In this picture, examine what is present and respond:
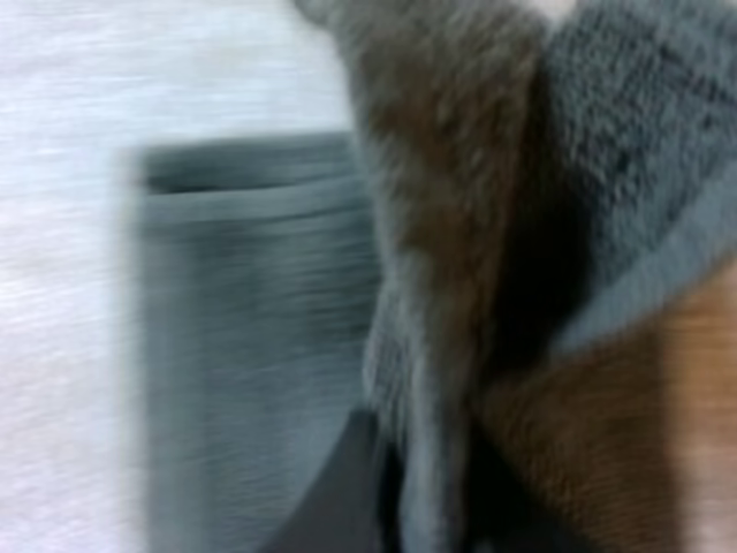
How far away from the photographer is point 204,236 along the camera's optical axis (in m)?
0.162

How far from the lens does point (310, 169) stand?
6.24 inches

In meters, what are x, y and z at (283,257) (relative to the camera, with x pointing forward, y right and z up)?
(0.160, -0.021, 0.007)

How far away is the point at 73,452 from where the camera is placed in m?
0.221

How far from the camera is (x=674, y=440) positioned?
0.153 m

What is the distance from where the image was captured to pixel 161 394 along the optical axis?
0.167m

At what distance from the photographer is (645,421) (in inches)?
5.95

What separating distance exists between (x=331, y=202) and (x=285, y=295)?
0.078 ft

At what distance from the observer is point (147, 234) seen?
0.540ft

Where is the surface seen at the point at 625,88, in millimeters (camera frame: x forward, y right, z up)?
(120, 42, 34)

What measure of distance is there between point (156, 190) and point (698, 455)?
0.136 m

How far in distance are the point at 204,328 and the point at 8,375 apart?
9.8 cm

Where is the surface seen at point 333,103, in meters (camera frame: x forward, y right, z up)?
(0.194, -0.012, 0.051)

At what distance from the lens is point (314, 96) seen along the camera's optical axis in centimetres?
20.0

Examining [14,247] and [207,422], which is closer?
[207,422]

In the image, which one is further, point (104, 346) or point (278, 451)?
point (104, 346)

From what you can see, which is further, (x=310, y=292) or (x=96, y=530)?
(x=96, y=530)

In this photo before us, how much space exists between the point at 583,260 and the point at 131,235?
109mm

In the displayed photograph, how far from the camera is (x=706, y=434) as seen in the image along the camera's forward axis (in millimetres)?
154

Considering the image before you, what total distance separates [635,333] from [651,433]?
2.3 centimetres

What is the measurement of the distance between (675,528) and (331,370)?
0.083 metres
